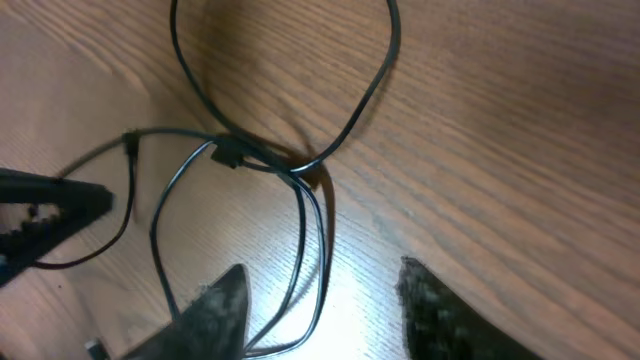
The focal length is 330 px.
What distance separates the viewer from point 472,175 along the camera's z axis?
211mm

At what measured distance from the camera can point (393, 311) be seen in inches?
9.04

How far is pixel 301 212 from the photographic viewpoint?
10.01 inches

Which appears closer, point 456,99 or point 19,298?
point 456,99

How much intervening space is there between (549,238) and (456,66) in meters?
0.123

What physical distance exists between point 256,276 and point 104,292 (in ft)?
0.618

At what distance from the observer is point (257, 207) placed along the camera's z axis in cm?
26.9

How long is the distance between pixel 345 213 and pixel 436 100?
0.333 ft

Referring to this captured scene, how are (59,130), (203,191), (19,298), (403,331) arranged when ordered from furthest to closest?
(19,298) → (59,130) → (203,191) → (403,331)

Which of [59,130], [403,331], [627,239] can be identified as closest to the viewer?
[627,239]

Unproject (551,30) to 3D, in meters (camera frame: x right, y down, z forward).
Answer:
(0.142, -0.090, 0.195)

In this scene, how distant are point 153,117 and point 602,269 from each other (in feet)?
1.191

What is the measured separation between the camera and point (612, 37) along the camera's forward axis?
0.185 metres

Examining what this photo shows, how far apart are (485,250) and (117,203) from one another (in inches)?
13.20

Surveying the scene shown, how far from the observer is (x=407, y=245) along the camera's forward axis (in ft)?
0.742

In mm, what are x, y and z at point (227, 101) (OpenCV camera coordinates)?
(-77, -66, 279)

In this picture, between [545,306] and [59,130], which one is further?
[59,130]

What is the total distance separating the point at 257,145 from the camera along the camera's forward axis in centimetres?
26.7

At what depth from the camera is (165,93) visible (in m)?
0.304

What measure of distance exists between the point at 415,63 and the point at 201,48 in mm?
187

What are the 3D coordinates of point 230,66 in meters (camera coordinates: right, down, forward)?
(-0.074, -0.096, 0.278)

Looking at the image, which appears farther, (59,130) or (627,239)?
(59,130)

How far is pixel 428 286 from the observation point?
76 mm
